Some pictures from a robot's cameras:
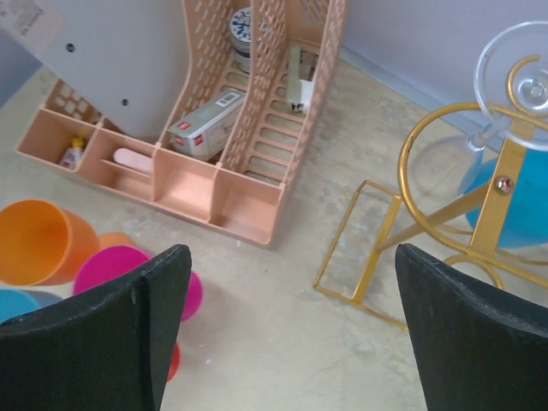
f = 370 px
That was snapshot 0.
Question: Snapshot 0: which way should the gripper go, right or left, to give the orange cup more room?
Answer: Right

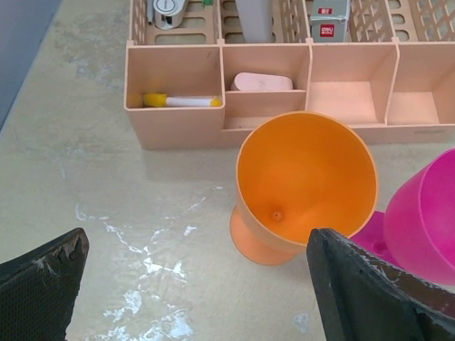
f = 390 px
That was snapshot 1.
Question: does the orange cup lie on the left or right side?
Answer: Right

